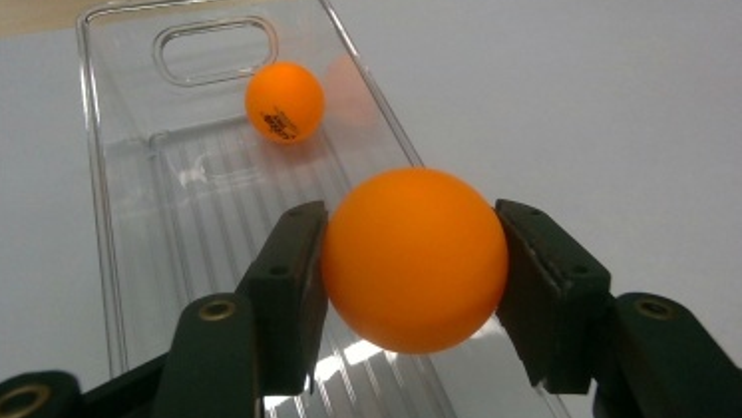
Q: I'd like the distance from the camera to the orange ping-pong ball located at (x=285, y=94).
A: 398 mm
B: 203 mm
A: B
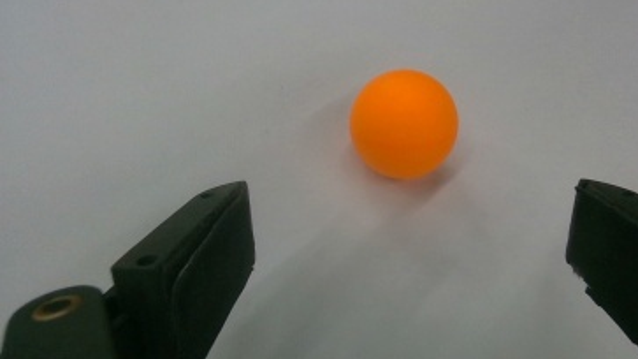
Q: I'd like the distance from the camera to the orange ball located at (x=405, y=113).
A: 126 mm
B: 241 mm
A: A
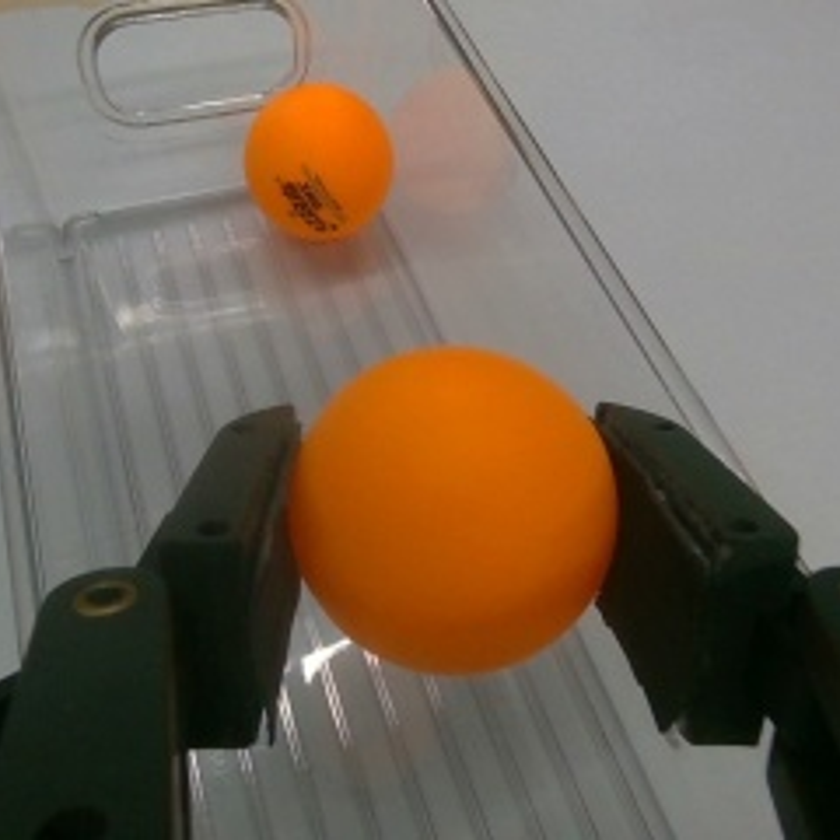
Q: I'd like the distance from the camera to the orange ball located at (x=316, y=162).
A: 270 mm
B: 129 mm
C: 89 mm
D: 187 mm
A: D
